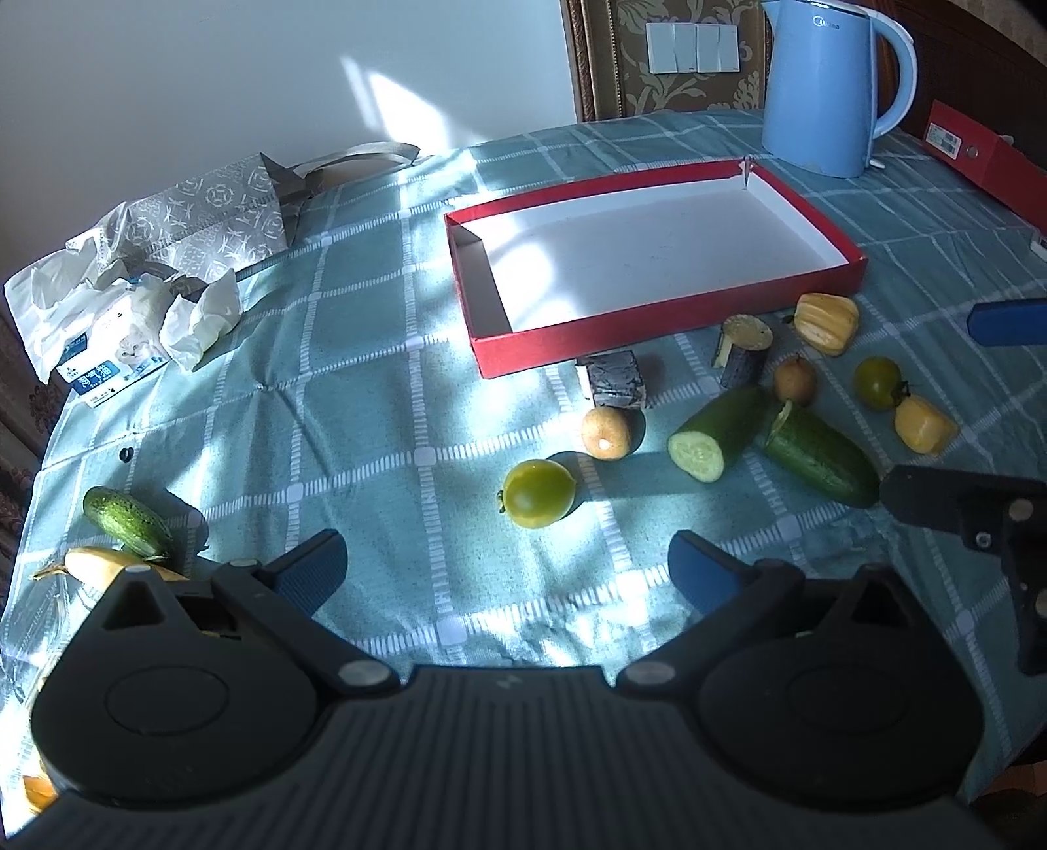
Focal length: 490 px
Q: Seen from the camera, is the motion right or left when the hand shifts sideways from where the blue kettle is to where the green tomato at (536, 494) is? Answer in JSON.
A: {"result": "left"}
Q: To place a cup beside the brown round fruit at (605, 426) on the side away from the blue kettle, should it go left or right of the brown round fruit at (605, 426) in the image? Answer in JSON.
A: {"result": "left"}
Q: Switching sharp focus from the brown round fruit at (605, 426) to the blue kettle, should the focus distance move nearer or farther? Answer in JSON.
A: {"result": "farther"}
Q: Someone says the blue kettle is farther from the camera than the brown round fruit at (605, 426). Are they right? Answer in JSON.
A: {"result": "yes"}
